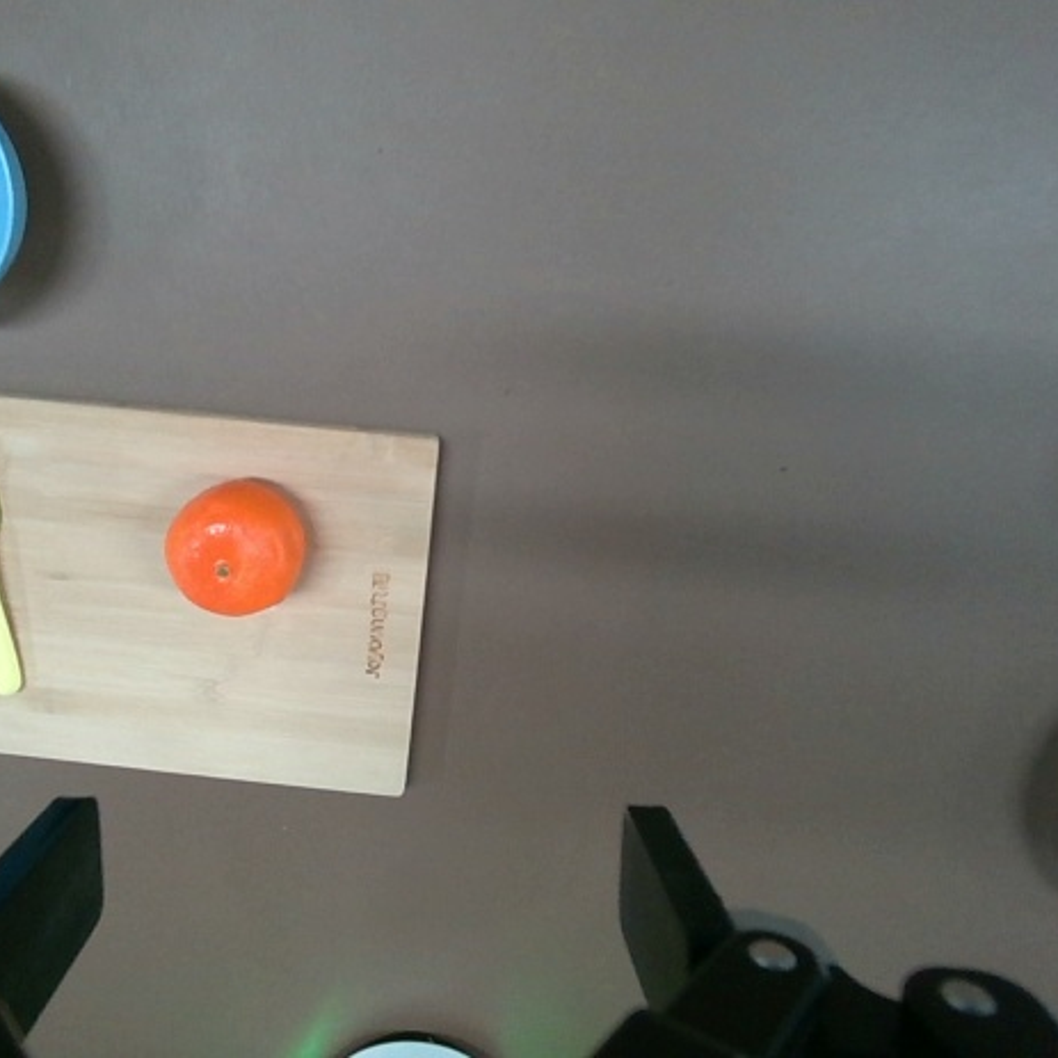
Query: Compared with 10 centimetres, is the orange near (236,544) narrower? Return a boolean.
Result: true
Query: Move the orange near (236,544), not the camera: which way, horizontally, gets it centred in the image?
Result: right
